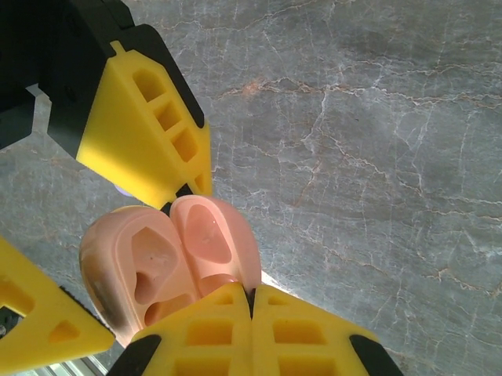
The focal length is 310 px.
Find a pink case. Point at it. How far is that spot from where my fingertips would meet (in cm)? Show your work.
Where the fingertips would meet: pixel (255, 300), depth ~ 9.3 cm
Pink case: pixel (149, 262), depth ~ 8.5 cm
Forward = object depth - fingertip depth = 8.5 - 9.3 = -0.8 cm
Right of the fingertips ~ -2.9 cm
Down from the fingertips ~ -1.4 cm
Distance = sqrt(forward**2 + right**2 + down**2) = sqrt((-0.8)**2 + (-2.9)**2 + (-1.4)**2) = 3.3 cm
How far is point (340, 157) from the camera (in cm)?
22.4
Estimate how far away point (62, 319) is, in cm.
7.0
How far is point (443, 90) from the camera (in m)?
0.193
